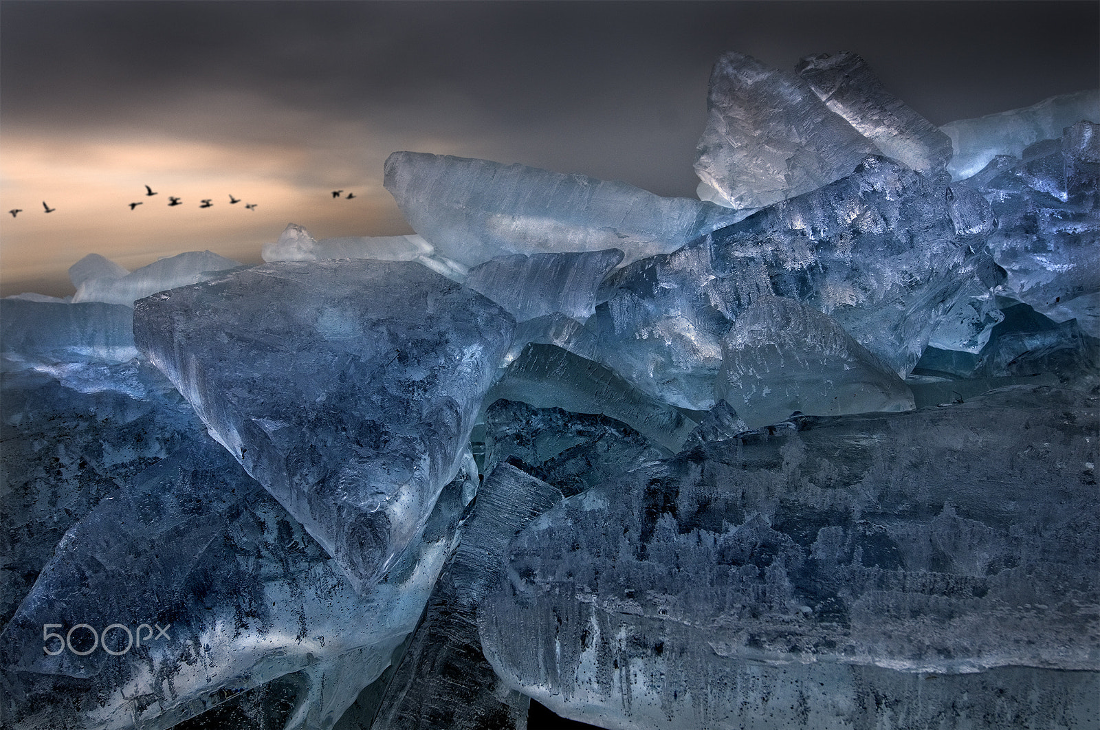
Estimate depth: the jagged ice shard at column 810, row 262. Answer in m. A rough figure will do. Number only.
2.1

